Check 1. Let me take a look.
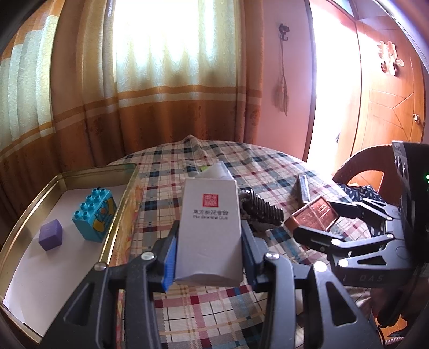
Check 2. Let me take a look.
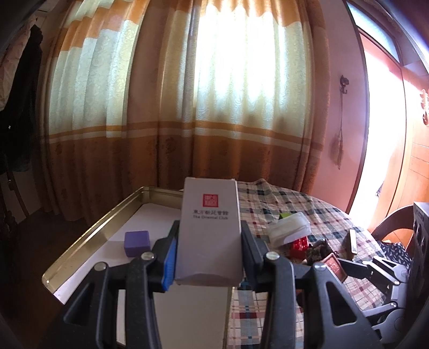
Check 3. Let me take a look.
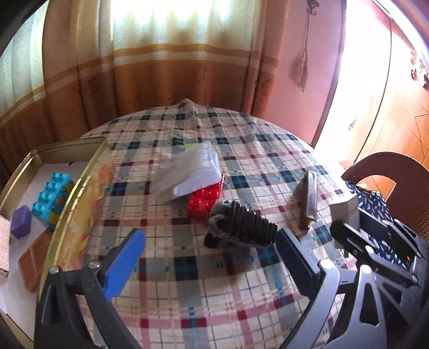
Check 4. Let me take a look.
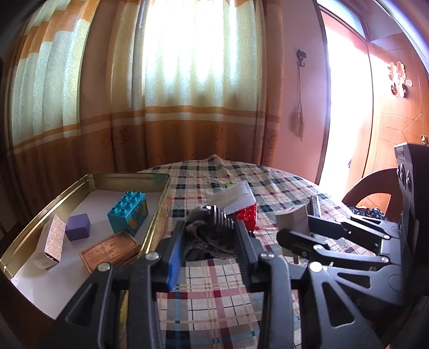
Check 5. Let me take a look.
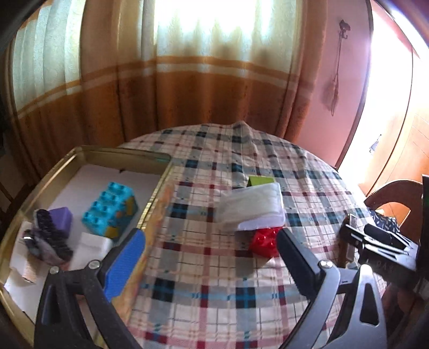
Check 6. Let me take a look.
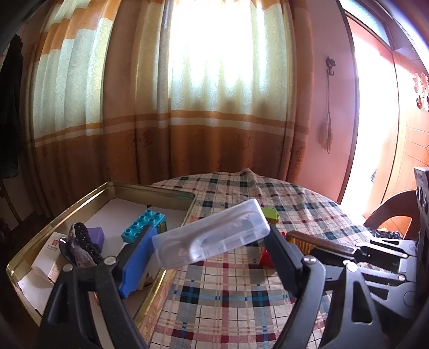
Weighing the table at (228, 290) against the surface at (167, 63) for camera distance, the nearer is the table at (228, 290).
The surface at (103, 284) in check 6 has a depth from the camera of 5.2 cm.
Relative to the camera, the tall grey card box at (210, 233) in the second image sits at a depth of 9.9 cm.
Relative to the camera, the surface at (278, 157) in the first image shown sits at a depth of 38.7 cm.
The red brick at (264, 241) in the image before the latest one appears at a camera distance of 16.7 cm.
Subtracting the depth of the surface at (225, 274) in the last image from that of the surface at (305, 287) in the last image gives -14.0 cm.
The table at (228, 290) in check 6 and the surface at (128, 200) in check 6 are 25.8 cm apart.
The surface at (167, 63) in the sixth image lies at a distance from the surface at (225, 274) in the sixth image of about 75.9 cm.
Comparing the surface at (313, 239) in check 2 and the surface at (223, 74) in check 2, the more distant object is the surface at (223, 74) in check 2.
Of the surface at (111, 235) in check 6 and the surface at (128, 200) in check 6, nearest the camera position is the surface at (111, 235) in check 6.
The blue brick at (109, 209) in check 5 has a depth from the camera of 14.2 cm.
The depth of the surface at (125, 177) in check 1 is 25.9 cm.
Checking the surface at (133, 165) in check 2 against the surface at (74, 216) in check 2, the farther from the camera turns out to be the surface at (74, 216) in check 2.
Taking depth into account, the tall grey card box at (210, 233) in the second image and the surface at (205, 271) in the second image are 2.4 cm apart.
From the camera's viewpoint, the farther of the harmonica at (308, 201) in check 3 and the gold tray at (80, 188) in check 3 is the harmonica.
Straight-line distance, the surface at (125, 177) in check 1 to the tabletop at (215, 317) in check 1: 24.9 cm.
